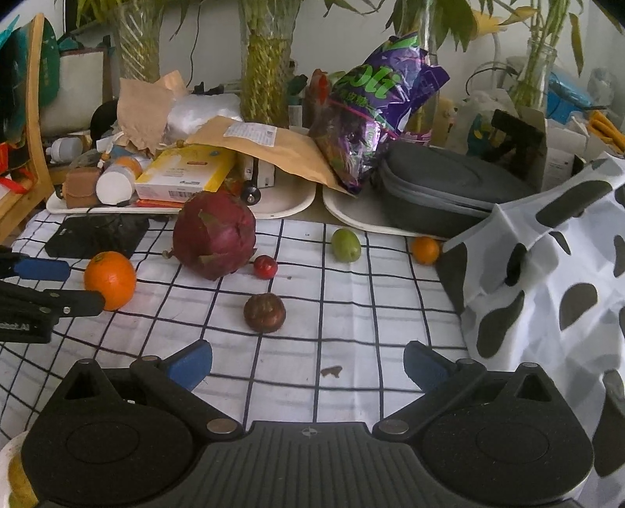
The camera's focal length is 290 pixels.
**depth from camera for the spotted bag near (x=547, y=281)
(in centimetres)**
About 17.8 cm.

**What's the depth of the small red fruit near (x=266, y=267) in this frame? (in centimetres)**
About 25.6 cm.

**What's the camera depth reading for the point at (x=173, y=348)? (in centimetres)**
About 20.7 cm.

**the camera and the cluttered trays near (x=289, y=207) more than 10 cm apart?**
Yes.

